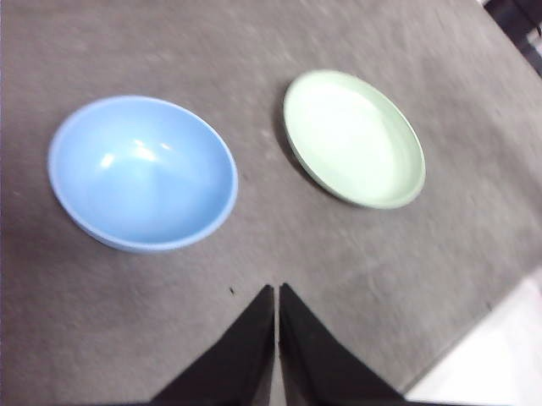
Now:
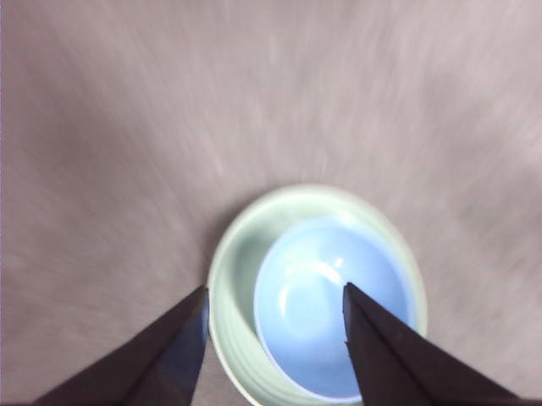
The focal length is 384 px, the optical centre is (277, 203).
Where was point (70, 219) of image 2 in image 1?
[188, 46]
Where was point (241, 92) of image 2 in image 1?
[301, 16]
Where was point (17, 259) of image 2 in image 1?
[153, 55]
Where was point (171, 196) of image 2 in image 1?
[253, 57]
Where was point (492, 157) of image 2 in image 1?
[470, 109]
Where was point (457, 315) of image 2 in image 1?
[446, 188]
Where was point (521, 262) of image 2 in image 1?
[490, 174]
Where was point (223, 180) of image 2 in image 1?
[287, 60]
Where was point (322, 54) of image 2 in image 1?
[355, 13]
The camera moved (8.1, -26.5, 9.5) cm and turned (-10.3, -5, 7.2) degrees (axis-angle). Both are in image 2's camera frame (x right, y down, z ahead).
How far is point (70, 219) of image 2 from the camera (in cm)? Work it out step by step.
Match in image 1: (188, 46)
Lens distortion: small
Without the rotation = (188, 46) rotated by (10.3, 5, -7.2) degrees = (191, -26)
Parallax in y = -26 - 219 = -245 px
Pixels from centre = -26 - 203 = -229 px
Depth = (focal length * move down - pixels from centre * move ahead) / parallax = (384 * (-26.5) - (-229) * 9.5) / (-245) = (-10176 - (-2175.5)) / (-245) = -8000.5 / (-245) = 32.7 cm
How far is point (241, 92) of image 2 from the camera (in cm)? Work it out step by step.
Match in image 1: (301, 16)
Lens distortion: small
Without the rotation = (301, 16) rotated by (10.3, 5, -7.2) degrees = (308, -84)
Parallax in y = -84 - 92 = -176 px
Pixels from centre = -84 - 203 = -287 px
Depth = (focal length * move down - pixels from centre * move ahead) / parallax = (384 * (-26.5) - (-287) * 9.5) / (-176) = (-10176 - (-2726.5)) / (-176) = -7449.5 / (-176) = 42.3 cm
